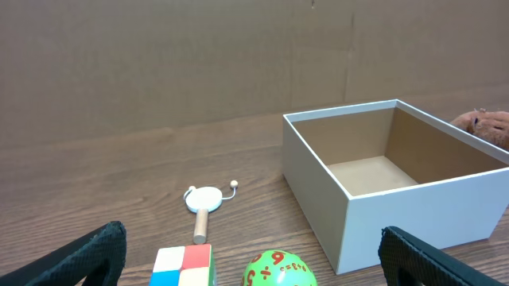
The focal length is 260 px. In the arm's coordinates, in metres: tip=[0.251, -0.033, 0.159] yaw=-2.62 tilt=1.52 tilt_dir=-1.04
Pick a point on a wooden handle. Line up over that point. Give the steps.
Wooden handle: pixel (200, 227)
Spot straight below the gripper: below the image
Gap right in the image ≈ -0.073 m
Gap up in the image ≈ 0.154 m
Image right, in the arm's axes = (cos(yaw), sin(yaw)) = (cos(-2.62), sin(-2.62)) = (-0.867, -0.498)
Image up, in the arm's axes = (-sin(yaw), cos(yaw)) = (0.498, -0.867)
Move = gap right * image right + gap up * image up = -0.073 * (-0.867, -0.498) + 0.154 * (0.498, -0.867) = (0.140, -0.097) m
Goal = tip + move = (0.251, -0.033) + (0.140, -0.097) = (0.391, -0.130) m
Length of the move = sqrt(0.140^2 + (-0.097)^2) = 0.170 m
Lined up before the move (within 0.02 m)? 0.170 >= 0.02, so no
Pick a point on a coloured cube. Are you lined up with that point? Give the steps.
Coloured cube: pixel (183, 266)
Spot straight below the gripper: below the image
Gap right in the image ≈ -0.069 m
Gap up in the image ≈ 0.078 m
Image right, in the arm's axes = (cos(yaw), sin(yaw)) = (cos(-2.62), sin(-2.62)) = (-0.867, -0.498)
Image up, in the arm's axes = (-sin(yaw), cos(yaw)) = (0.498, -0.867)
Move = gap right * image right + gap up * image up = -0.069 * (-0.867, -0.498) + 0.078 * (0.498, -0.867) = (0.099, -0.033) m
Goal = tip + move = (0.251, -0.033) + (0.099, -0.033) = (0.350, -0.066) m
Length of the move = sqrt(0.099^2 + (-0.033)^2) = 0.104 m
Lined up (within 0.02 m)? 0.104 >= 0.02, so no
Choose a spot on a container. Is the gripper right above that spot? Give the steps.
Container: pixel (413, 210)
Spot straight below the gripper: below the image
Gap right in the image ≈ 0.140 m
Gap up in the image ≈ 0.110 m
Image right, in the arm's axes = (cos(yaw), sin(yaw)) = (cos(-2.62), sin(-2.62)) = (-0.867, -0.498)
Image up, in the arm's axes = (-sin(yaw), cos(yaw)) = (0.498, -0.867)
Move = gap right * image right + gap up * image up = 0.140 * (-0.867, -0.498) + 0.110 * (0.498, -0.867) = (-0.067, -0.165) m
Goal = tip + move = (0.251, -0.033) + (-0.067, -0.165) = (0.184, -0.198) m
Length of the move = sqrt((-0.067)^2 + (-0.165)^2) = 0.178 m
Lined up (within 0.02 m)? 0.178 >= 0.02, so no
